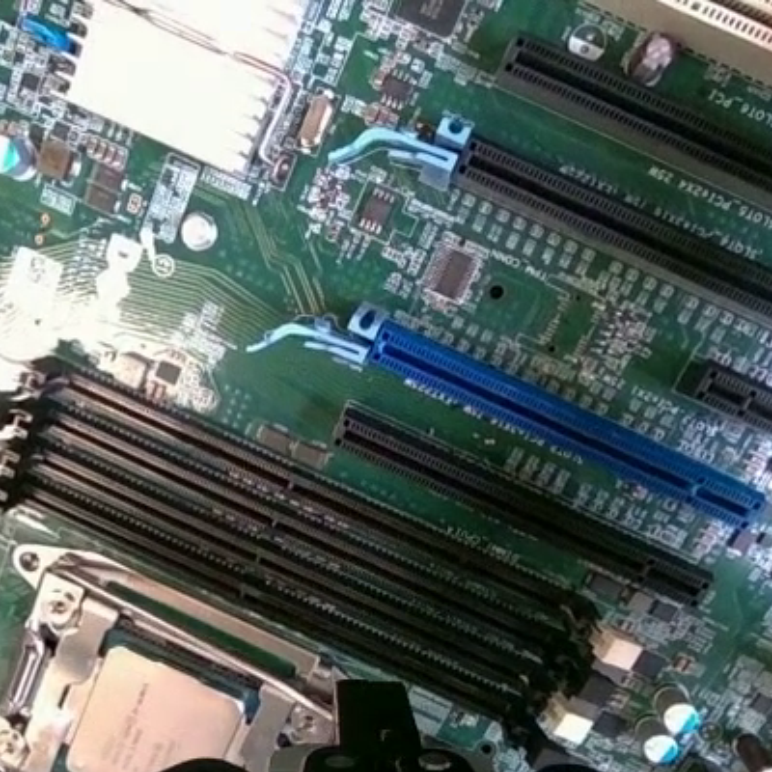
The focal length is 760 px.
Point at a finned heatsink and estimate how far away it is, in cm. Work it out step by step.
Position in the image: (186, 72)
Edge pixels: (77, 43), (288, 90)
Size in pixels = √((288 − 77)² + (90 − 43)²) = 216 px
Real size ≈ 4.4 cm
Distance = focal length × real size / size in pixels = 760 × 4.4 / 216 = 15.5 cm
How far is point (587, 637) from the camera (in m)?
0.167
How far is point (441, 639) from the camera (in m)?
0.183
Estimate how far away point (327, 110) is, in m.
0.157
